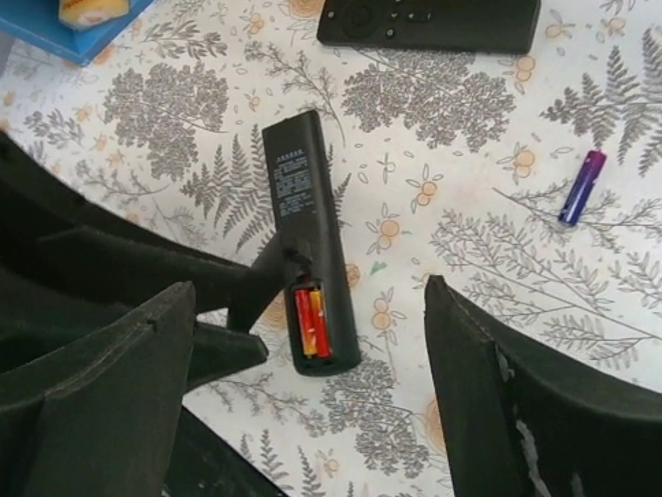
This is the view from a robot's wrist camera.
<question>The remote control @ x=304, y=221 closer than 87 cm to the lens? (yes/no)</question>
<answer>Yes</answer>
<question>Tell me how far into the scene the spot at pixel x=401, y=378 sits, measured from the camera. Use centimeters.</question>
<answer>Roughly 34.6 cm</answer>
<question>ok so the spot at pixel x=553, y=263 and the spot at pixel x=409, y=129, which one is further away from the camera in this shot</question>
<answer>The spot at pixel x=409, y=129</answer>
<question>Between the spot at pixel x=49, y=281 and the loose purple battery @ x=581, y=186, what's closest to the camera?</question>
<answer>The spot at pixel x=49, y=281</answer>
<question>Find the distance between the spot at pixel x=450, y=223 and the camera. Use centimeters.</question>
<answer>Roughly 34.0 cm</answer>
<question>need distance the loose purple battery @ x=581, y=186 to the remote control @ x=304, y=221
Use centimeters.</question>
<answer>Roughly 17.4 cm</answer>
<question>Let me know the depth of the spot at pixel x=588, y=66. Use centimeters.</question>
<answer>Roughly 31.0 cm</answer>
